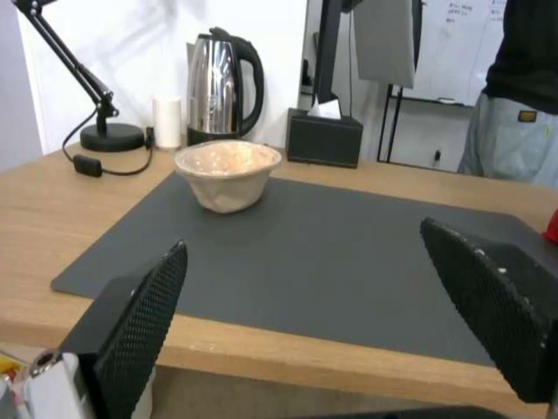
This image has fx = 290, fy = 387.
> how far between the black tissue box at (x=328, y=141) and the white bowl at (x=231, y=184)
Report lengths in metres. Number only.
0.403
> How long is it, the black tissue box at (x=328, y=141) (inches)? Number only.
8.0
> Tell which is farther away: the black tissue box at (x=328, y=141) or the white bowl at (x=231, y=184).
black tissue box
